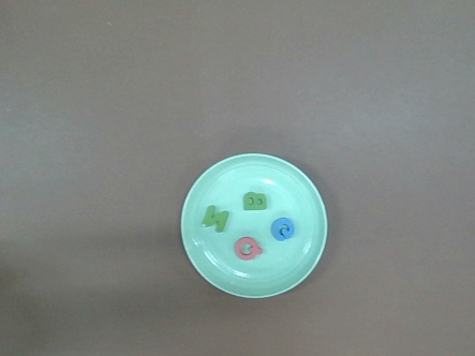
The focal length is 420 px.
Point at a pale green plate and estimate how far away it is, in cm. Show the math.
Position in the image: (202, 267)
Endpoints: (180, 226), (327, 226)
Size in the image = 327 - 180 = 147 px
Real size ≈ 20.0 cm
Distance from the camera = focal length · real size / size in the image = 420 · 20.0 / 147 = 57.1 cm
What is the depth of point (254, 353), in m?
0.620
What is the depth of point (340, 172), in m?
0.576
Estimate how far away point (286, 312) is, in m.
0.609
